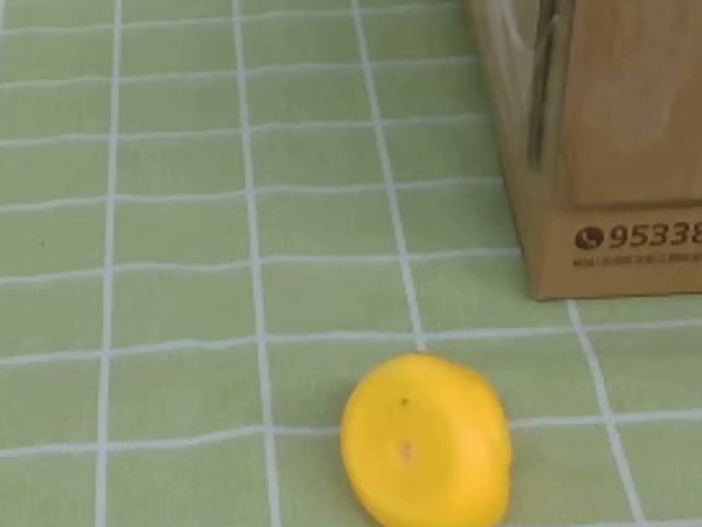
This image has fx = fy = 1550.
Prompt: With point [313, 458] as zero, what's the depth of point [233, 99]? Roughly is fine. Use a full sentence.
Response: How much farther point [233, 99] is than point [313, 458] from the camera: 0.14 m.

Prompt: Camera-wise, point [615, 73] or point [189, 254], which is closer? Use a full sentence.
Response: From the camera's viewpoint, the closer of point [615, 73] and point [189, 254] is point [615, 73].

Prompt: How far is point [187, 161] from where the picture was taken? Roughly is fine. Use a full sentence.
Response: The range from the camera to point [187, 161] is 0.51 m.

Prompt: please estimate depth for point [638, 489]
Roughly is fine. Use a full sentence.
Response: The z-distance from the camera to point [638, 489] is 0.39 m.

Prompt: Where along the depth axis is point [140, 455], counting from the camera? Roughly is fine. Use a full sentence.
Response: Along the camera's viewing axis, point [140, 455] is 0.40 m out.

